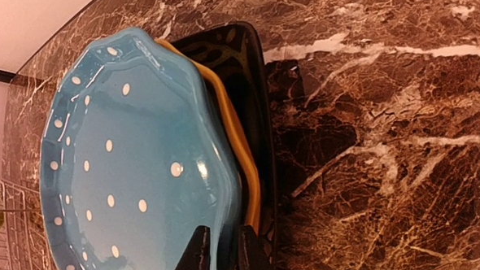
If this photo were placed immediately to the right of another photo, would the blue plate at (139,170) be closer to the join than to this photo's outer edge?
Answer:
Yes
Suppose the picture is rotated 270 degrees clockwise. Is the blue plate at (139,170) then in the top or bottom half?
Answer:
Bottom
